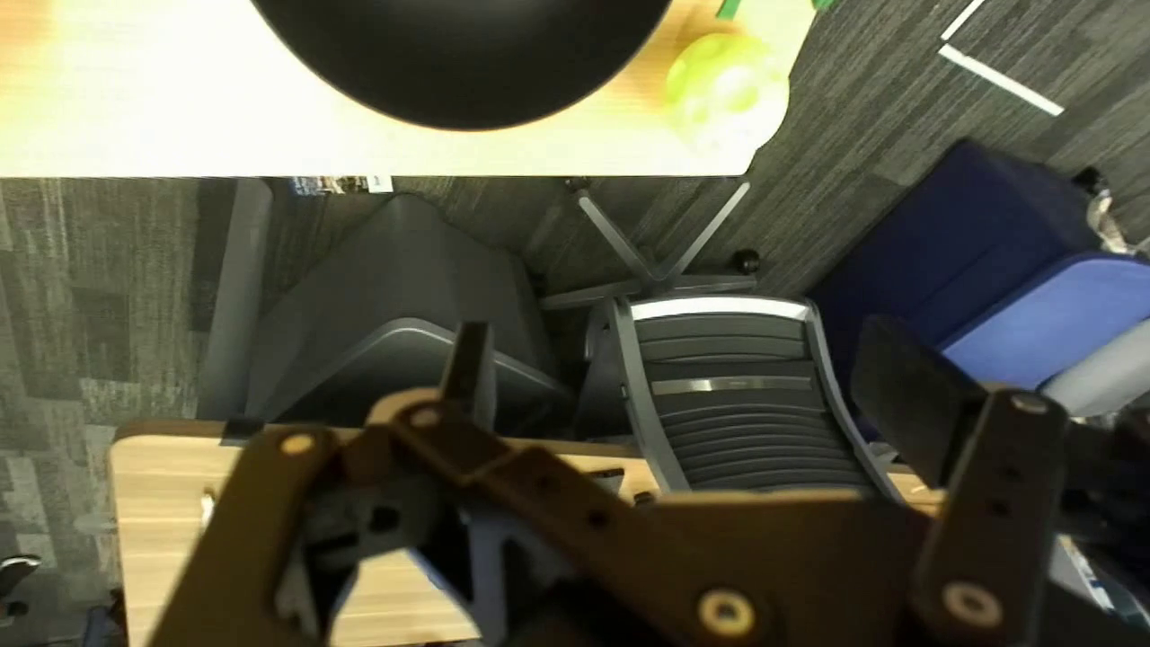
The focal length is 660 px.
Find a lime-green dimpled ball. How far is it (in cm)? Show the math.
Pixel: (729, 88)
Edges: (667, 92), (788, 92)
Span in pixels = 788 − 667 = 121 px
Actual span ≈ 7.4 cm
Distance from the camera = focal length × actual span / span in pixels = 660 × 7.4 / 121 = 40.4 cm
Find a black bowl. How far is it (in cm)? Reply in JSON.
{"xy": [513, 77], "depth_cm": 33.7}
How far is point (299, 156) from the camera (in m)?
0.383
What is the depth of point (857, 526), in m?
0.088
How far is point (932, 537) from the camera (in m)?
0.078
